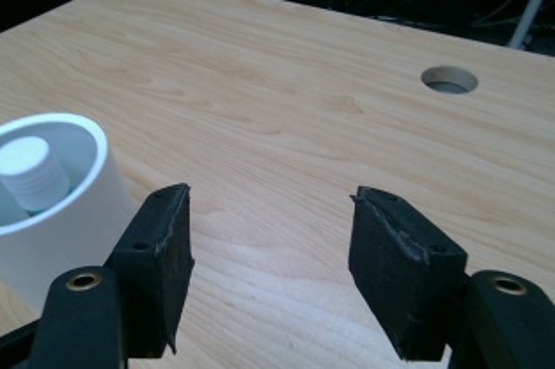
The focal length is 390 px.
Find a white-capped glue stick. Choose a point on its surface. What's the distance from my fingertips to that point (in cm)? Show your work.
Where the fingertips would meet: at (270, 226), depth ≈ 11.2 cm
White-capped glue stick: at (29, 169), depth ≈ 16.9 cm
Forward = object depth - fingertip depth = 16.9 - 11.2 = 5.7 cm
Right of the fingertips ≈ -10.2 cm
Down from the fingertips ≈ -2.2 cm
Total distance = √(forward² + right² + down²) = √(5.7² + (-10.2)² + (-2.2)²) = 11.9 cm
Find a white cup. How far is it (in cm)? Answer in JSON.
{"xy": [29, 247], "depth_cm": 16.7}
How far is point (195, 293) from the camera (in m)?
0.238
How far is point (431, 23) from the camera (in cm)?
176.2
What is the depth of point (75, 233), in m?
0.177
